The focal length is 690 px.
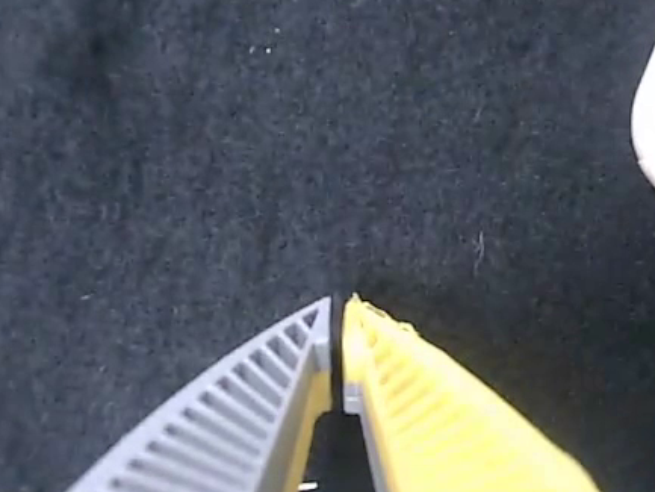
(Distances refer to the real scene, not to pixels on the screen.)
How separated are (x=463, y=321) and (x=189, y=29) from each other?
80mm

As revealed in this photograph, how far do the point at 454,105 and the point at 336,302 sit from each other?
46mm

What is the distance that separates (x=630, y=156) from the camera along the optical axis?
13.7 centimetres

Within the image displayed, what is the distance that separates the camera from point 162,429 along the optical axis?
9.5 cm

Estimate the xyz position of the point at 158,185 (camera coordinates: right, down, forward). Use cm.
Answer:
(-3.3, -1.2, 13.8)

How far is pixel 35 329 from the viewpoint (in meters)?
0.138

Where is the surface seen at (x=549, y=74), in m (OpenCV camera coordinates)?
(0.046, -0.035, 0.138)

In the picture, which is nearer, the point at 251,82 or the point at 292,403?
the point at 292,403

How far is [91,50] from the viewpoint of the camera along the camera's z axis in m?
0.140

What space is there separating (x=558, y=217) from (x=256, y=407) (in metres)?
0.074

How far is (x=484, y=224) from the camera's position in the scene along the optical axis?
0.449ft

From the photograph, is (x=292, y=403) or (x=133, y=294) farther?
(x=133, y=294)

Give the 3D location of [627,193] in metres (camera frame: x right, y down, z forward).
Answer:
(0.061, -0.011, 0.136)

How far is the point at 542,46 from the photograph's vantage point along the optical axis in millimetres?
138

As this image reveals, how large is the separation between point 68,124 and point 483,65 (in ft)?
0.276

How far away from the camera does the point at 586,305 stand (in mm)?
136

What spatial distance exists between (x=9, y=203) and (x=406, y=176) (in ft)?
0.256

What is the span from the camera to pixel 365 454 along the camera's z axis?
134 millimetres

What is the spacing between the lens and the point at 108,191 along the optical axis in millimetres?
139

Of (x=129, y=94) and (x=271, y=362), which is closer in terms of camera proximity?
(x=271, y=362)

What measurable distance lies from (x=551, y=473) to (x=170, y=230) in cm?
8.5
